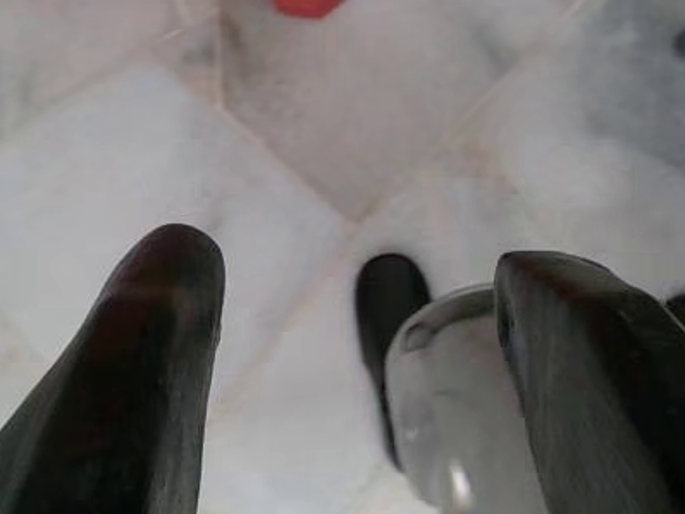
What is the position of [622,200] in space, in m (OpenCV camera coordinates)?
(0.252, -0.052, 0.644)

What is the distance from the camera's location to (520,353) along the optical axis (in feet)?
0.32

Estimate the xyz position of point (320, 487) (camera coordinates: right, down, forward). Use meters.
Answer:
(-0.020, 0.209, 0.645)

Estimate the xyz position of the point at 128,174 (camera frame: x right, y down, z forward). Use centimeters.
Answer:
(-20.2, -7.7, 64.7)

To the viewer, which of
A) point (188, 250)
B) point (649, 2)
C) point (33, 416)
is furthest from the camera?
point (649, 2)

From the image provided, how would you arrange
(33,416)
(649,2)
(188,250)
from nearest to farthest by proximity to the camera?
1. (33,416)
2. (188,250)
3. (649,2)

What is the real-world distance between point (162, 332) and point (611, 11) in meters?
0.67

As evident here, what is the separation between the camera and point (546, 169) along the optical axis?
0.64 metres

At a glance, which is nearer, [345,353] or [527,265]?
[527,265]

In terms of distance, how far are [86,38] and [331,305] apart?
13.49 inches

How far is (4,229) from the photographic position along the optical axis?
25.57 inches

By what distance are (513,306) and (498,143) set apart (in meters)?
0.57

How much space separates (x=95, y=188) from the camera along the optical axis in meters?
0.65

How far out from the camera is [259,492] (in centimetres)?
64.7

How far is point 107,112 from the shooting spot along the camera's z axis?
0.65 metres

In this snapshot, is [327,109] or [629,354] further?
[327,109]

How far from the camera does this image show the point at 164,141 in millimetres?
647

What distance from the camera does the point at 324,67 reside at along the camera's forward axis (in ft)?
2.12

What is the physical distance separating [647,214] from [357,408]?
0.32 m

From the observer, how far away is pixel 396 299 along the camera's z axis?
2.026 feet

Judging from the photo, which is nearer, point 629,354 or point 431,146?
point 629,354

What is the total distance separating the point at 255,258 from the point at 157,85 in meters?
0.19

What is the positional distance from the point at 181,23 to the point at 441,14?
0.798 ft
